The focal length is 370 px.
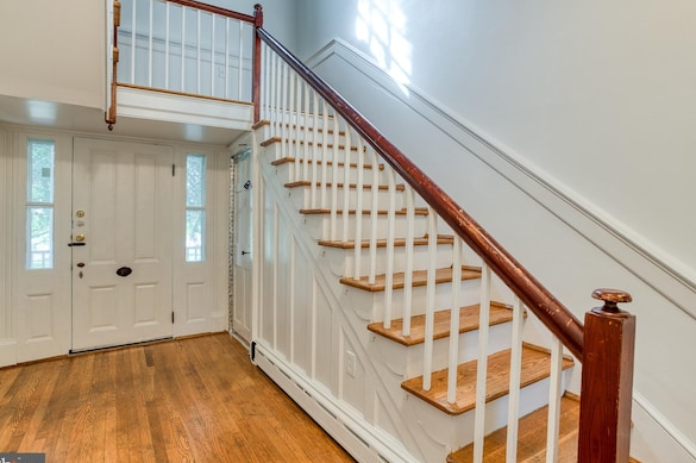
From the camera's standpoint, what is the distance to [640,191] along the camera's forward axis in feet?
5.34

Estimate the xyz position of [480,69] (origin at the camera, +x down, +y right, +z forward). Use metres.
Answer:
(-1.00, 0.81, 2.27)

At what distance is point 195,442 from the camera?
2039 millimetres

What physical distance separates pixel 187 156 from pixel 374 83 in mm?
2009

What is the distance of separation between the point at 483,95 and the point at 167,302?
335 cm

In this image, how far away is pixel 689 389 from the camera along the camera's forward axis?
1.52 metres

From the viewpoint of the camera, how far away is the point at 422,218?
8.44ft

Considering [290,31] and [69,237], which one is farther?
[290,31]

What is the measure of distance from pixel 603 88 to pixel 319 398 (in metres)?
2.20

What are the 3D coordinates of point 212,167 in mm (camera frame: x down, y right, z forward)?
(-671, -1415, 3814)

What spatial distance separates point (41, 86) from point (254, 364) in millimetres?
2460

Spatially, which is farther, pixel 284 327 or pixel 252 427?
pixel 284 327

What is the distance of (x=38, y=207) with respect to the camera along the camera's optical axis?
3.10 meters

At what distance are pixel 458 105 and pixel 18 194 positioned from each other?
352 cm

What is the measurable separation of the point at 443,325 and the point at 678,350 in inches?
36.9

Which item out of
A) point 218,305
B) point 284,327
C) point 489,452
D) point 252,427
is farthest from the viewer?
point 218,305

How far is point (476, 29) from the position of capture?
7.49ft

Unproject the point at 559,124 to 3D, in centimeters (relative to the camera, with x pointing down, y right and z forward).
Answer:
(-55, 109, 190)

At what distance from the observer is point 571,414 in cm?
175

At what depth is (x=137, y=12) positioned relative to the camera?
3519 mm

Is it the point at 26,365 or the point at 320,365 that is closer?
the point at 320,365

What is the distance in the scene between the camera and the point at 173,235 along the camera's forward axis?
12.0 ft

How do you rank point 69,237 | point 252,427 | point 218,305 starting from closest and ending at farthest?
1. point 252,427
2. point 69,237
3. point 218,305
